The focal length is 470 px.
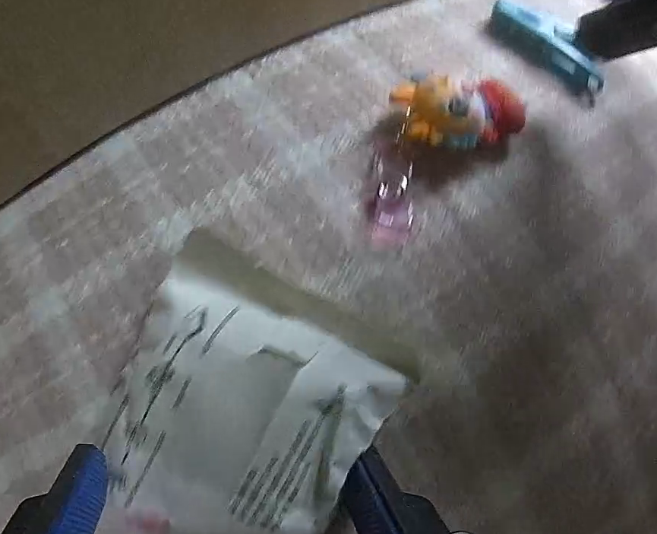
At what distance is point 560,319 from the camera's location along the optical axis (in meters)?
0.13

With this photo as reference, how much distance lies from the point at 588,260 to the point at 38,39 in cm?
18.2

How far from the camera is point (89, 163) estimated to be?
0.14 metres

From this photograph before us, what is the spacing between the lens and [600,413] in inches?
4.74

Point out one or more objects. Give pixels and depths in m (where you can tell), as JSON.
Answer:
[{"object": "peg", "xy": [545, 41]}, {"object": "white printed packet", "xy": [257, 421]}, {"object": "pink clip", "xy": [393, 201]}, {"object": "checked cloth", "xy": [614, 345], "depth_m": 0.127}]

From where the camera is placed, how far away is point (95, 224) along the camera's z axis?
135 millimetres

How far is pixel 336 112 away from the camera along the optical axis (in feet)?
0.49

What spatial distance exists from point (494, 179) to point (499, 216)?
0.01 meters

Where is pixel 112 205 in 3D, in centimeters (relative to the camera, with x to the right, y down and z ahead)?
(-6.8, -2.1, 13.7)

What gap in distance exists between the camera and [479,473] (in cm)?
11.4

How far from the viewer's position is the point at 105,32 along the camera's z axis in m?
0.12

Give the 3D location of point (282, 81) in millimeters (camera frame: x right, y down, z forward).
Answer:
(-14, -65, 154)

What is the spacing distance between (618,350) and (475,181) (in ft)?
0.23

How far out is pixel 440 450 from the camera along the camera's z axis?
0.381 ft
